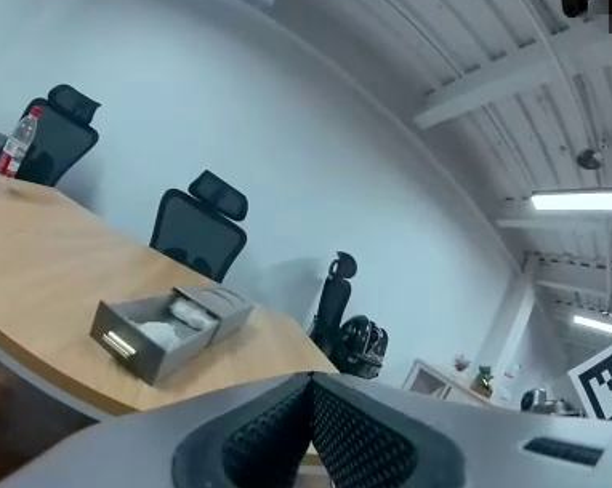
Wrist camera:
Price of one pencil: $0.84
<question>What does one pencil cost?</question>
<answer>$0.84</answer>
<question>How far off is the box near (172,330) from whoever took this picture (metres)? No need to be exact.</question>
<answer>roughly 0.3 m</answer>
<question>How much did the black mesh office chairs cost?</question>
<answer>The photo can't tell us that.</answer>
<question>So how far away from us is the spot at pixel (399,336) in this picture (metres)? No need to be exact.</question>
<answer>roughly 2.3 m</answer>
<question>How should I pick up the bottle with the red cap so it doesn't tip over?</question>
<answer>Grip it around the middle, keeping it upright.</answer>
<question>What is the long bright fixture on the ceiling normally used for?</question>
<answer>Lighting the room.</answer>
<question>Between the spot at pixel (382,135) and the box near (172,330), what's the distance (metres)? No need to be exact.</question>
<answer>roughly 2.3 m</answer>
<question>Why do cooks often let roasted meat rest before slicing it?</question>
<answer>Resting helps the meat keep more of its juices when it is cut.</answer>
